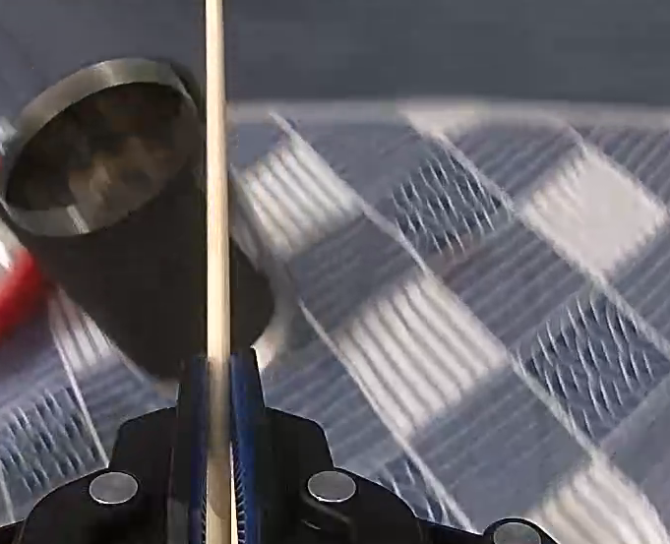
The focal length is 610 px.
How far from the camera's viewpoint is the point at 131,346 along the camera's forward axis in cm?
30.8

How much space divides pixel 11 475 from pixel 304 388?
19.7cm

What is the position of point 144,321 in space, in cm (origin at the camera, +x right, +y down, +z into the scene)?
(-9.1, 2.5, 28.3)

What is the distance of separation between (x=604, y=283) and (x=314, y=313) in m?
0.179

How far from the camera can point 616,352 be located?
1.046 ft

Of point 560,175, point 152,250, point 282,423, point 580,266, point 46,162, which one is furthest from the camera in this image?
point 560,175

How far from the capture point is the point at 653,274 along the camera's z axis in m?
0.338

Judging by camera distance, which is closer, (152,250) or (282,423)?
(282,423)

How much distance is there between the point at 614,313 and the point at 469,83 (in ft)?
0.614

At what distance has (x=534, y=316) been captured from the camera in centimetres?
34.2

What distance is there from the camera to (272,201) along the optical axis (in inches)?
16.68

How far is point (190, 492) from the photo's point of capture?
0.271 ft

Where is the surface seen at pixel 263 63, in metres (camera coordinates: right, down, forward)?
(-0.050, -0.154, 0.430)

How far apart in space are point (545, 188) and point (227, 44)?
0.814 ft

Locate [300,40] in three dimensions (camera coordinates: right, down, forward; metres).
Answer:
(-0.020, -0.161, 0.405)

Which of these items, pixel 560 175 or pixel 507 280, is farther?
pixel 560 175

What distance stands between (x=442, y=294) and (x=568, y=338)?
0.081m

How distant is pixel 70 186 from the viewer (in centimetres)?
28.5

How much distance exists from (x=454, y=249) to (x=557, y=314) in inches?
3.06

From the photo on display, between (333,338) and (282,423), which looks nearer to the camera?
(282,423)

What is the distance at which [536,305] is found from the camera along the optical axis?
1.133 ft

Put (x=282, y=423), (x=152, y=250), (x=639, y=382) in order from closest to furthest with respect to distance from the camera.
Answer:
1. (x=282, y=423)
2. (x=152, y=250)
3. (x=639, y=382)

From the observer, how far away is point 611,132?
395 mm
